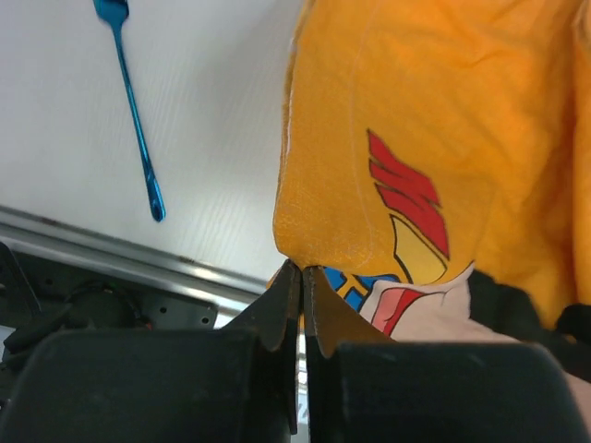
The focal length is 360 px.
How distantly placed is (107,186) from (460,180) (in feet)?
1.02

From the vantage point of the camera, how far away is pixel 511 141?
323 millimetres

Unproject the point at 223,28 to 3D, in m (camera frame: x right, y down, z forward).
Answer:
(-0.061, -0.153, 0.282)

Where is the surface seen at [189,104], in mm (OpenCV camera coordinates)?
(-91, -97, 296)

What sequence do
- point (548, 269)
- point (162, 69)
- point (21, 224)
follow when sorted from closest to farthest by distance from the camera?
point (162, 69)
point (21, 224)
point (548, 269)

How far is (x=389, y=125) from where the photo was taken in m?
0.30

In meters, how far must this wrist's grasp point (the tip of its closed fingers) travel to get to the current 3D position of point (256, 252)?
0.20

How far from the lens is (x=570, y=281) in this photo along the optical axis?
33.2cm

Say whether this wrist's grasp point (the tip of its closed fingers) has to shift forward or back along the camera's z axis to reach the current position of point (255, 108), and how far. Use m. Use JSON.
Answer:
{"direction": "forward", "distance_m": 0.154}

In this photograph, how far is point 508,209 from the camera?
1.104ft

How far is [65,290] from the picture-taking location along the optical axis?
1.061ft

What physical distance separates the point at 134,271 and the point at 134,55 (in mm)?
184

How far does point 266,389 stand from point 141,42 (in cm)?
30.5

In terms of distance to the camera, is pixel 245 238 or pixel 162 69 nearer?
pixel 162 69

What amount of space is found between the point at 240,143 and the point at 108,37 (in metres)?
0.13

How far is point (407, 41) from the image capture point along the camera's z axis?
0.29m

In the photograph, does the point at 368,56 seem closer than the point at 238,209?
Yes

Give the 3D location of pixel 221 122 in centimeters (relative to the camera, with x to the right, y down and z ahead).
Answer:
(-6.7, -8.4, 30.3)

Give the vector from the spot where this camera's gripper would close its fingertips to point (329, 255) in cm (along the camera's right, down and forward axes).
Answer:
(1.1, -0.5, 0.3)

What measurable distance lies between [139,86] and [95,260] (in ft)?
0.52

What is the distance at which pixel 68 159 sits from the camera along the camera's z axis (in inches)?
11.72

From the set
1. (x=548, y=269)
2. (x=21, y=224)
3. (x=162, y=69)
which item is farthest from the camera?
(x=548, y=269)

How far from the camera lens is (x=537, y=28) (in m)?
0.30

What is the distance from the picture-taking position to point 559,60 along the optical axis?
30.5 centimetres

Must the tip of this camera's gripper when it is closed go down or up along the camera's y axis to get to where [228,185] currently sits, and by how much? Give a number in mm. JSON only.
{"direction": "up", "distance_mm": 52}

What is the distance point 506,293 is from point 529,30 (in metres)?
0.23

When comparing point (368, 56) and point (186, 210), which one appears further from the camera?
point (186, 210)
